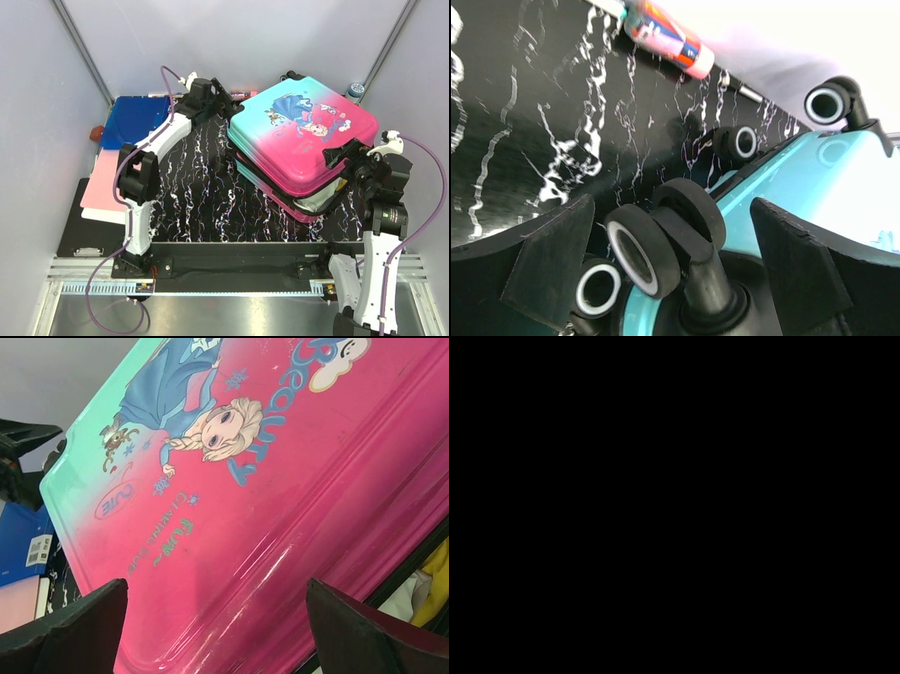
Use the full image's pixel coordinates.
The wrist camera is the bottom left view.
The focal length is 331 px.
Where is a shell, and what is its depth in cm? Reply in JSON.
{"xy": [282, 506], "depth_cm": 19.3}
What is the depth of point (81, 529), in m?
0.316
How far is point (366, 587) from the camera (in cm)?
21.4
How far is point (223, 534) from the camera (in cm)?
21.1
